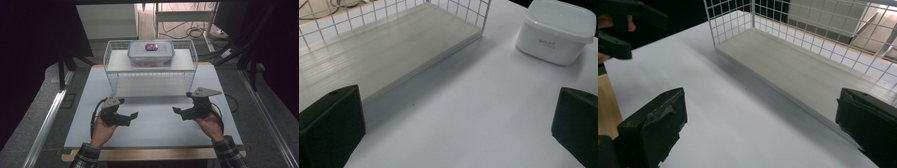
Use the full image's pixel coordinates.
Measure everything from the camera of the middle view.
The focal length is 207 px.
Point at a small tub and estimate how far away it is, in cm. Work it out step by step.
Position in the image: (557, 30)
Edges: (524, 21), (591, 43)
Apparent size = √((591 − 524)² + (43 − 21)²) = 71 px
True size ≈ 11.0 cm
Depth = focal length × true size / apparent size = 207 × 11.0 / 71 = 32.1 cm
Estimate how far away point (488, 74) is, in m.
0.334
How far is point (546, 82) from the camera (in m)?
0.335
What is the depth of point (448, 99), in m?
0.291
